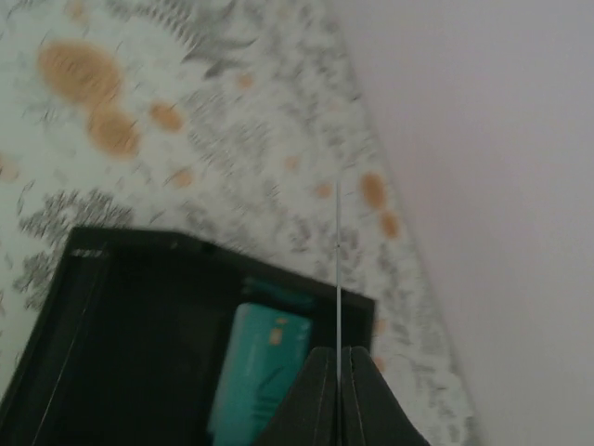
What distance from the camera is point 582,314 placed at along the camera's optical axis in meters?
0.316

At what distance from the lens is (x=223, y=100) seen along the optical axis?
1.071 ft

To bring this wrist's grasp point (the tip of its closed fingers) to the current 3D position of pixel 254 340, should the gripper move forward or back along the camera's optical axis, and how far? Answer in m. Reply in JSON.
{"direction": "forward", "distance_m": 0.181}

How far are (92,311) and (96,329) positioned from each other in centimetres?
4.4

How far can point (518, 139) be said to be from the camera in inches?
12.58

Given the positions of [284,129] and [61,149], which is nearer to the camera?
[61,149]

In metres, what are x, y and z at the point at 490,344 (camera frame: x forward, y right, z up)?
(0.392, 0.200, -0.126)

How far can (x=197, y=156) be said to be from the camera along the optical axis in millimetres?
303

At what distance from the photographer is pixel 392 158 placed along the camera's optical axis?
0.424 metres

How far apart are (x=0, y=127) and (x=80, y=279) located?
4.07 inches

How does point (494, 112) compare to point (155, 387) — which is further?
point (494, 112)

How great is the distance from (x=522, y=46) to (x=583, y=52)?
4.4cm

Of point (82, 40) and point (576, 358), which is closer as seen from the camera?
point (82, 40)

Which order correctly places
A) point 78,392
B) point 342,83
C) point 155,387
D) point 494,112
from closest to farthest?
point 78,392
point 155,387
point 494,112
point 342,83

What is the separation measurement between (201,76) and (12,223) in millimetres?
166

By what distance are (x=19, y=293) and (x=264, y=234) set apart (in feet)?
0.518

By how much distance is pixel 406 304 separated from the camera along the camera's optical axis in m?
0.402

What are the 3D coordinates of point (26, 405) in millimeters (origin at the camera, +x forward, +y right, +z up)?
(188, -120, -82)

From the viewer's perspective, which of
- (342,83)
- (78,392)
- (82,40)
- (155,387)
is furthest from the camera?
(342,83)

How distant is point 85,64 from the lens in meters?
0.271

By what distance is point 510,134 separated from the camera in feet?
1.062

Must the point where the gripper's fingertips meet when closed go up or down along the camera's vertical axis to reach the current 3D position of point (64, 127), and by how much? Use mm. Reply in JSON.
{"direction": "up", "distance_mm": 93}

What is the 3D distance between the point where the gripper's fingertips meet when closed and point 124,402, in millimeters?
198

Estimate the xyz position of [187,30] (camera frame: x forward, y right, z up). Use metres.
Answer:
(0.321, -0.085, 0.150)

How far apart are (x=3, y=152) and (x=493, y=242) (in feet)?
1.228

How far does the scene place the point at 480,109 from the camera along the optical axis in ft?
1.107

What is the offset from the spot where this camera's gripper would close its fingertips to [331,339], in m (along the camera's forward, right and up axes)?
(0.195, 0.015, -0.050)
